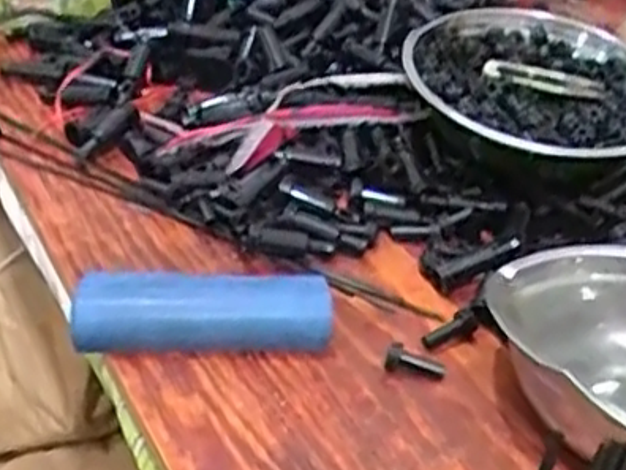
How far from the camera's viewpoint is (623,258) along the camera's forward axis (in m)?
0.61

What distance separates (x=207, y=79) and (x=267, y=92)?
0.10 metres

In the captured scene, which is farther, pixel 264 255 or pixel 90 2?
pixel 90 2

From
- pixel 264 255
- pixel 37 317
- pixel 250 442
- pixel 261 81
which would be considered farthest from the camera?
pixel 37 317

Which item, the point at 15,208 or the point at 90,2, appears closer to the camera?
the point at 15,208

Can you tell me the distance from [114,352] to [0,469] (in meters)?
0.52

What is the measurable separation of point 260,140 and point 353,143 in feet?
0.27

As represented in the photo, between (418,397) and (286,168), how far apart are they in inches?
9.26

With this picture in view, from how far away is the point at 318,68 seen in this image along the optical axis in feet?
2.72

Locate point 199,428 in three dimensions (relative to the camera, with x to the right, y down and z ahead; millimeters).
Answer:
(-67, 114, 525)

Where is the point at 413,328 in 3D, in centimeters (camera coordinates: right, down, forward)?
(6.9, 6.4, 61.1)

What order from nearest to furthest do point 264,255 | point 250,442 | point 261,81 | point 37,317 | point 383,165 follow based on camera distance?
point 250,442 < point 264,255 < point 383,165 < point 261,81 < point 37,317

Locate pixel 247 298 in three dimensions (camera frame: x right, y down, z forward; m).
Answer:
(-0.044, 0.042, 0.593)

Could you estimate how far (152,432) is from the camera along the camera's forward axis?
1.727ft

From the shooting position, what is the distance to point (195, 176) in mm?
713

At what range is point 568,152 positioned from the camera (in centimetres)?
68.2

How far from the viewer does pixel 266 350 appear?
0.58m

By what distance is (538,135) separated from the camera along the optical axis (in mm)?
712

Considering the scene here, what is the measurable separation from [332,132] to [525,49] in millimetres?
207

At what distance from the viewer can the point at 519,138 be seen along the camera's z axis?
2.258ft

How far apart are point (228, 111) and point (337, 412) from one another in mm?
332

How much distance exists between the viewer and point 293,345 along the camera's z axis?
583mm
